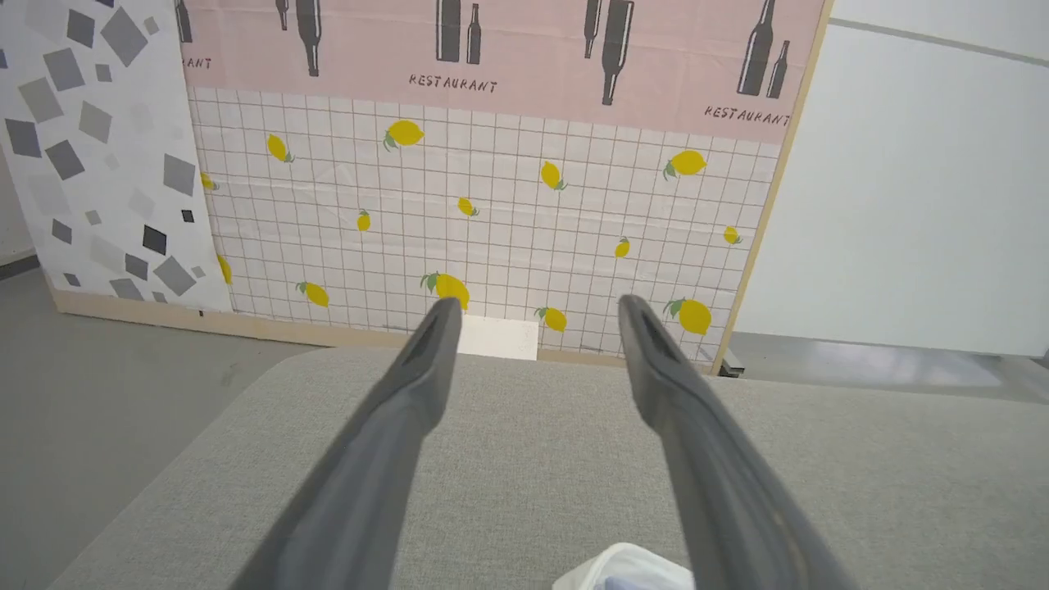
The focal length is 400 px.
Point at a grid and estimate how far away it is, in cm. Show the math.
Pixel: (529, 256)
Edge pixels: (209, 197), (746, 255)
Size in the image = √((746 − 209)² + (255 − 197)²) = 540 px
Physical size ≈ 125.3 cm
Depth = focal length × physical size ÷ size in the image = 400 × 125.3 ÷ 540 = 92.8 cm
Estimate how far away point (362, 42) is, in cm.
77.0
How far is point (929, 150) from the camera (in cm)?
97.9
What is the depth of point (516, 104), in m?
0.809
